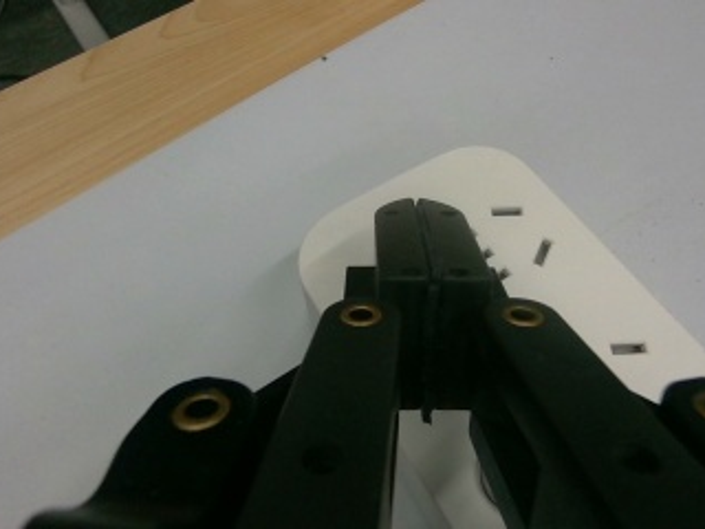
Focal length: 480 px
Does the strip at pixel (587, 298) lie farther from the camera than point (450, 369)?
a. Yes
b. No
a. Yes
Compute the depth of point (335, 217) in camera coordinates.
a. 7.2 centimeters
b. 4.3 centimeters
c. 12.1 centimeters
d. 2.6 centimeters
c. 12.1 centimeters
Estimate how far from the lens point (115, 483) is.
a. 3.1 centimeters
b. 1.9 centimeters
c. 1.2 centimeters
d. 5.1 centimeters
d. 5.1 centimeters
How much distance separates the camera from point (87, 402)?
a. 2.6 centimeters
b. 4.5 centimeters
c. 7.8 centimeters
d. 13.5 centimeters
d. 13.5 centimeters
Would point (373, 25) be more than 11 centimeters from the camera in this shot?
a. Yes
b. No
a. Yes
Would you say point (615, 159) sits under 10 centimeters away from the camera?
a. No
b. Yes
a. No
